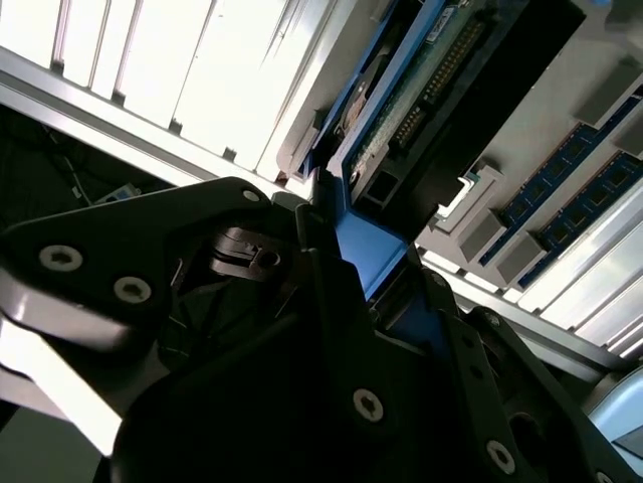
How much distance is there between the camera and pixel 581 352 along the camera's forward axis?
0.353m

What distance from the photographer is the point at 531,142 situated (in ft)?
0.837

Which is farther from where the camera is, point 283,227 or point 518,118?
point 518,118

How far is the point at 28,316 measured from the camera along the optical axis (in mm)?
63

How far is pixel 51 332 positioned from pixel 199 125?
0.226 m

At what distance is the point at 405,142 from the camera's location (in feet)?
0.392

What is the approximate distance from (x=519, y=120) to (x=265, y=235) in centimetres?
21.3

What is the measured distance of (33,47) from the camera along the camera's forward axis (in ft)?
0.805

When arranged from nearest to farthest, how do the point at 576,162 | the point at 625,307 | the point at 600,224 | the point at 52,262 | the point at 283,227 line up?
the point at 52,262 < the point at 283,227 < the point at 576,162 < the point at 600,224 < the point at 625,307

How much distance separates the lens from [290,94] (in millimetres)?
254

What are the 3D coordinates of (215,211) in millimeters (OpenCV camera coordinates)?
(-26, -7, 97)

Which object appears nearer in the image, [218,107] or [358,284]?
[358,284]

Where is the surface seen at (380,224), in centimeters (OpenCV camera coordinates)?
(1.9, -0.5, 12.6)

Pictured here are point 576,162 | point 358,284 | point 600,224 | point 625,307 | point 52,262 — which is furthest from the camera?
point 625,307

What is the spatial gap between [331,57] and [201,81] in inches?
3.29

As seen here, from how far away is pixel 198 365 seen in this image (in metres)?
0.067

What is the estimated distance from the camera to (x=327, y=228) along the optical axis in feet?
0.379

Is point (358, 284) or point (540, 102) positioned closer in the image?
point (358, 284)

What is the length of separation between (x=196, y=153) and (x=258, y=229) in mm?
191

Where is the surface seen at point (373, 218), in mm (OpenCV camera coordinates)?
(17, -7, 127)

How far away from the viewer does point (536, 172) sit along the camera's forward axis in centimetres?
26.4

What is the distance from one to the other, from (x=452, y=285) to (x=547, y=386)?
0.229 metres

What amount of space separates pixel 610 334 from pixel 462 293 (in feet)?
0.462
